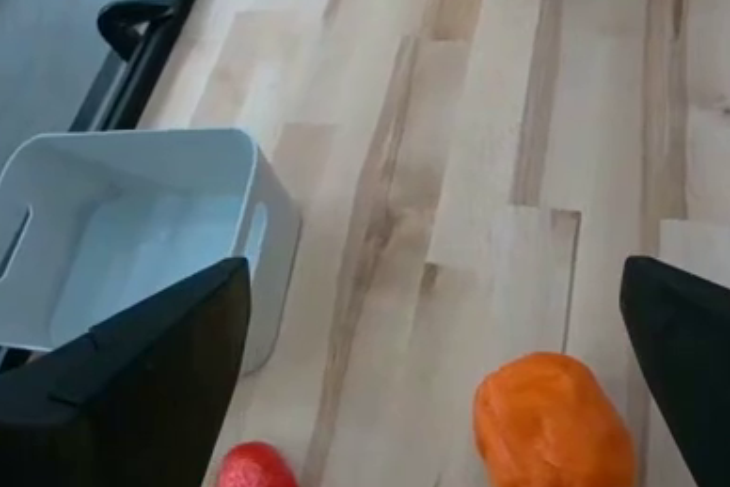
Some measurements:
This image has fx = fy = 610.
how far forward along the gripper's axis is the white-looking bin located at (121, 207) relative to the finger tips I'd say 0.330 meters.
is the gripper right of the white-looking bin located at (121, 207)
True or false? true
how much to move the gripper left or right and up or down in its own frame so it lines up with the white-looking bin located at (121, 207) The gripper should go 0.212 meters left and 0.128 meters down.
